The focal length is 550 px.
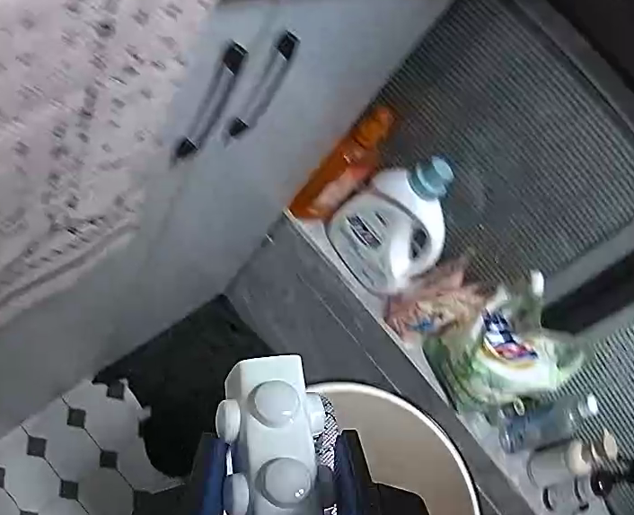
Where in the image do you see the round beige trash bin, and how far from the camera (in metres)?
(442, 452), 0.445 metres

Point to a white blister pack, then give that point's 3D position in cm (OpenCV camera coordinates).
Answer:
(271,456), at (-1.0, 4.3, 11.5)

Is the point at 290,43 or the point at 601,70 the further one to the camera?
the point at 601,70

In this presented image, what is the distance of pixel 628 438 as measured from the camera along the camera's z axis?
33.78 inches

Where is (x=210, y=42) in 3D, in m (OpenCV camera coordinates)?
(-0.069, -0.147, 0.350)

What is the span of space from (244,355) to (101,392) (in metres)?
0.305

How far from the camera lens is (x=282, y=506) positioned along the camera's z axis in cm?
11.0

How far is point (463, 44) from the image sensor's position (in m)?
0.768

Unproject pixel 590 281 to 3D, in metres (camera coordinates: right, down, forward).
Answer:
(0.434, 0.029, 0.802)

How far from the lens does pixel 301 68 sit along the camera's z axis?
489mm

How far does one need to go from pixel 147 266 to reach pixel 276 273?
16.07 inches

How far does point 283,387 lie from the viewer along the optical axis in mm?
123

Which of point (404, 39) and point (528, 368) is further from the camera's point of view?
point (528, 368)

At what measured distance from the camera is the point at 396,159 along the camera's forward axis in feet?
3.011

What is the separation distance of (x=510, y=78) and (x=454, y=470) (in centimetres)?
56.7

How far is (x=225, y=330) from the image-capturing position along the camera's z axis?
114.4 centimetres

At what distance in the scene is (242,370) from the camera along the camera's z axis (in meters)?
0.126

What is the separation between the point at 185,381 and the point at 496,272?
62.4cm

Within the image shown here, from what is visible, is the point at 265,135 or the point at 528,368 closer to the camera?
the point at 265,135
